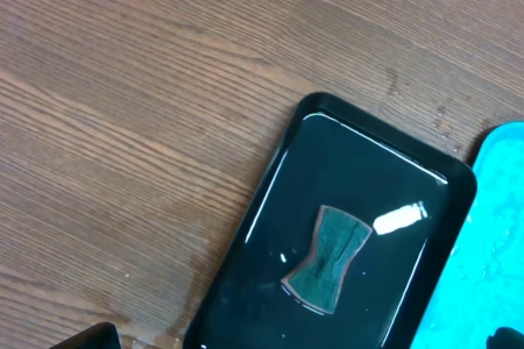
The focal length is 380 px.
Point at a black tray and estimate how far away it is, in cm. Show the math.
Location: (268, 290)
Edge pixels: (242, 222), (424, 311)
Apparent size = √((424 - 242)² + (311 - 222)²) = 203 px
Physical size ≈ 19.5 cm
Depth = focal length · physical size / apparent size = 380 · 19.5 / 203 = 36.5 cm
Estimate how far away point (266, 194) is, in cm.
36.8
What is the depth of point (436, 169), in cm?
38.4
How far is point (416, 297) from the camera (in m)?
0.37
